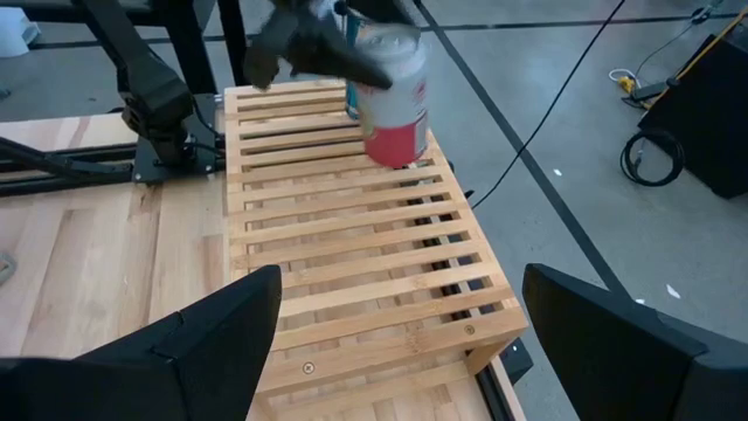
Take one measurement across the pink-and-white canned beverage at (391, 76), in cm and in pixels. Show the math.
Actual span: about 12.9 cm
Opposite edges: (390, 25), (393, 167)
Span in the image = sqrt((393 - 390)^2 + (167 - 25)^2) = 142 px
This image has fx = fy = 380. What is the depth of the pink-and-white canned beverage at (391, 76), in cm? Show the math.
Distance from the camera = focal length * actual span / span in the image = 380 * 12.9 / 142 = 34.5 cm
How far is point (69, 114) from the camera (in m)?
1.859
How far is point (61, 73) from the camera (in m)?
2.055
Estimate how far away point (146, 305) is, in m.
0.489
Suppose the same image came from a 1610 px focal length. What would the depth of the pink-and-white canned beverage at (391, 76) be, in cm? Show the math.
Distance from the camera = focal length * actual span / span in the image = 1610 * 12.9 / 142 = 146.3 cm
